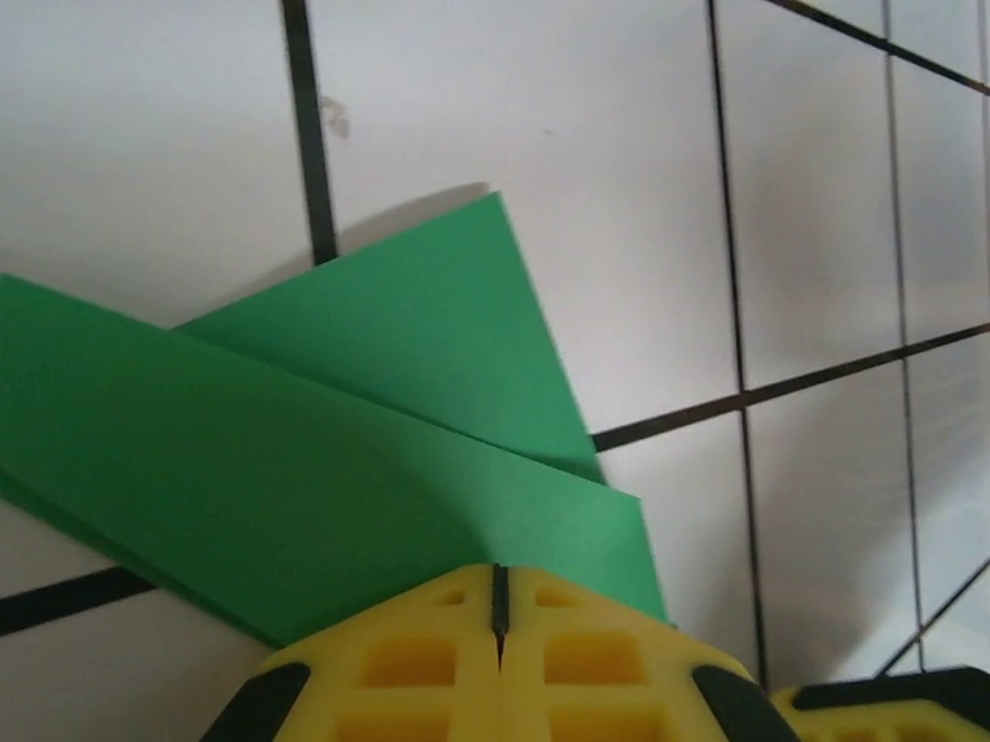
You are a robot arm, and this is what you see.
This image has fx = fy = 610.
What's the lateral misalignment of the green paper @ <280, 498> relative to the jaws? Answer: left by 3 centimeters
